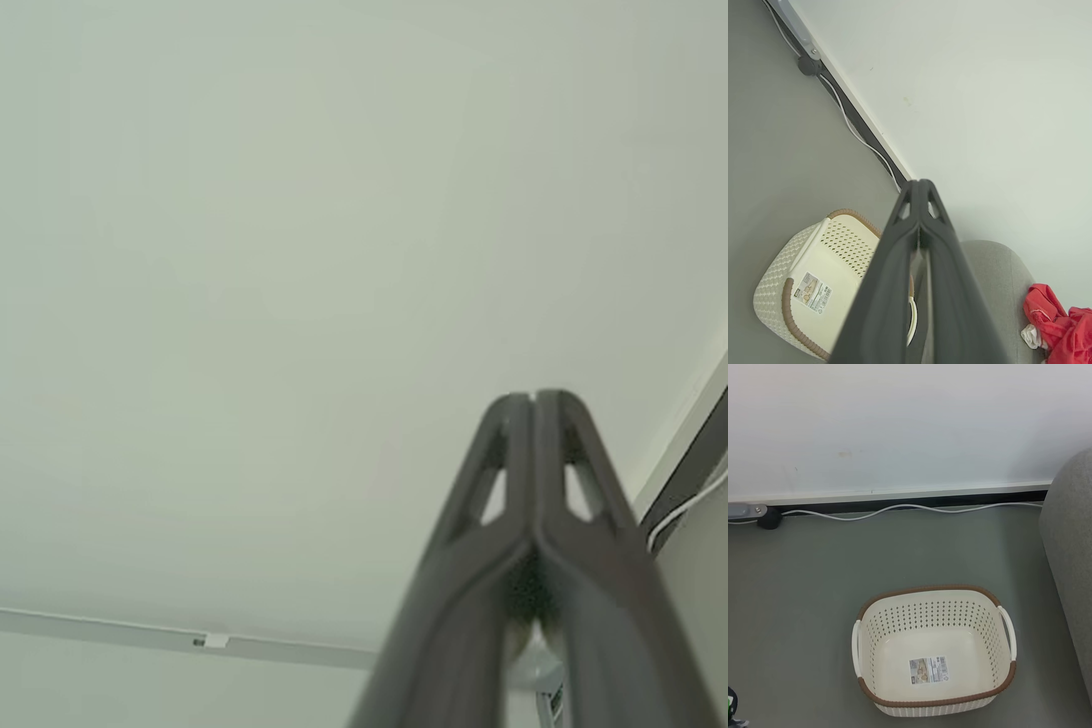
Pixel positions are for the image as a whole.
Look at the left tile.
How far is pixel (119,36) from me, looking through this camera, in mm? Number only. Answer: 586
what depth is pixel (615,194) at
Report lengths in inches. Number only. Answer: 25.3
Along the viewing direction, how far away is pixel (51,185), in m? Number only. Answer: 0.656
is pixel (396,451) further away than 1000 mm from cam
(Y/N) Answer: N
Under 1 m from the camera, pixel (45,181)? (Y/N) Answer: Y
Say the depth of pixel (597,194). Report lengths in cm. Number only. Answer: 64.4
